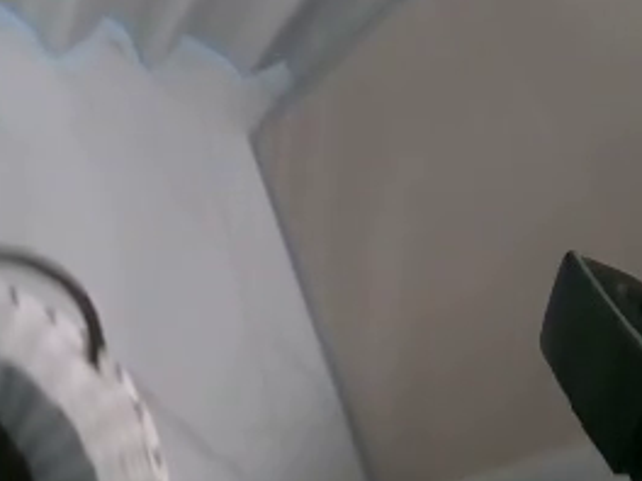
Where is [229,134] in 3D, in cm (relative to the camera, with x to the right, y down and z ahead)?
(-18.7, -21.3, 159.3)

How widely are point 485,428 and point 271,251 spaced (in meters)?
0.535

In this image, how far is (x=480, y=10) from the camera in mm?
1265

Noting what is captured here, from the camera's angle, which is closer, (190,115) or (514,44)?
(514,44)

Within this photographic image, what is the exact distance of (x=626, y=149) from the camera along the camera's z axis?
1.090m

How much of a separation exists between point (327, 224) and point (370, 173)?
135 mm

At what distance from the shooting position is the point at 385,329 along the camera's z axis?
1377 mm

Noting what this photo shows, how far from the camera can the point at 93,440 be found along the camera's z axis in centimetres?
76.4

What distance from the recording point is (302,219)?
1.533 meters

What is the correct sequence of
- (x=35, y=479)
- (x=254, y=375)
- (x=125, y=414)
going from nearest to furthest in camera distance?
(x=125, y=414) → (x=35, y=479) → (x=254, y=375)

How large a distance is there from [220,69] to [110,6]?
28.5 cm

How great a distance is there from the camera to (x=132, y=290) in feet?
4.302

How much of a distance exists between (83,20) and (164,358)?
0.635 metres

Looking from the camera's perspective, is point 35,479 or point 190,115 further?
point 190,115

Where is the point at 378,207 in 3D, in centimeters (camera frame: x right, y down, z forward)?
(9.4, -5.6, 139.7)

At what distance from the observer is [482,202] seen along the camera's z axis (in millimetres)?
1246

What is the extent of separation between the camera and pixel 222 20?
5.225 feet

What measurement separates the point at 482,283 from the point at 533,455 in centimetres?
26.3

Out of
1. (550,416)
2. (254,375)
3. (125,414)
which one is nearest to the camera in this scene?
(125,414)

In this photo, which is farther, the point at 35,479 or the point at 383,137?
the point at 383,137

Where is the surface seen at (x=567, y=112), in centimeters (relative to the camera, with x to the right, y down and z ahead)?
(33.1, -17.3, 115.1)

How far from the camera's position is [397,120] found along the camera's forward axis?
4.503 ft

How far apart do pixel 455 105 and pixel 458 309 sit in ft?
1.046
